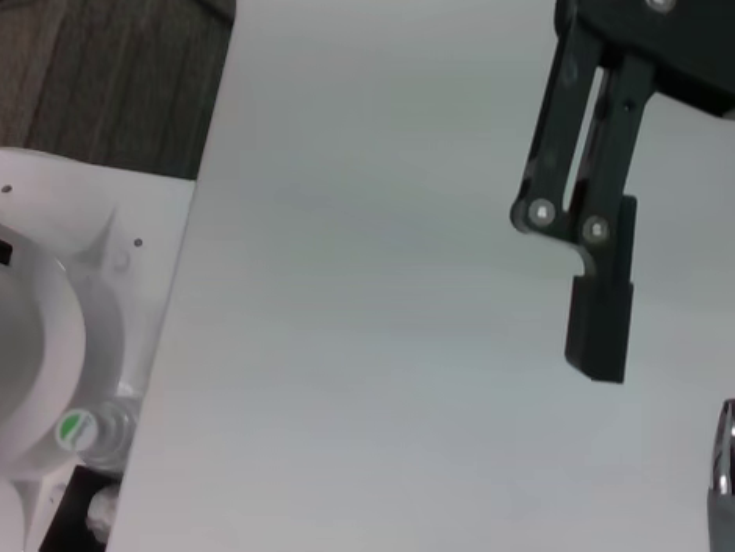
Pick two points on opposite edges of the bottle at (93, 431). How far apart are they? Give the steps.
Real size ~ 5.0 cm
Edges: (85, 465), (102, 402)
Apparent size = sqrt((102 - 85)**2 + (465 - 402)**2) = 65 px
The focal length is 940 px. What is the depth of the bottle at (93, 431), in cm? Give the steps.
Distance = focal length * real size / apparent size = 940 * 5.0 / 65 = 72.3 cm
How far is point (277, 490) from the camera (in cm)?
37.2
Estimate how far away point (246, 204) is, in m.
0.398
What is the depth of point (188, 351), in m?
0.384
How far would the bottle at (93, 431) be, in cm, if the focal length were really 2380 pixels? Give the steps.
Distance = focal length * real size / apparent size = 2380 * 5.0 / 65 = 183.1 cm
